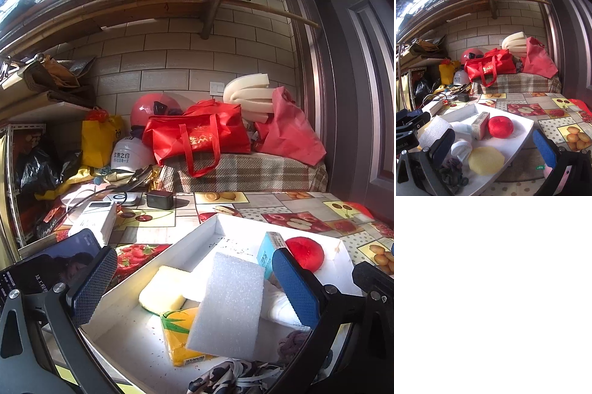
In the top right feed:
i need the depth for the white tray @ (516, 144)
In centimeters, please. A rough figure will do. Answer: Roughly 20cm.
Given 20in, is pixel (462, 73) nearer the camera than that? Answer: no
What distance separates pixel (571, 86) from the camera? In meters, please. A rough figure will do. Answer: I'd estimate 0.59m.
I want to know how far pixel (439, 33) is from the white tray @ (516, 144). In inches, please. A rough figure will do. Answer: About 60in, straight-line.
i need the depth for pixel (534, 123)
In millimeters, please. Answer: Around 281mm.
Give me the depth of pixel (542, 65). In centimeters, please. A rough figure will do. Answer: Roughly 59cm.
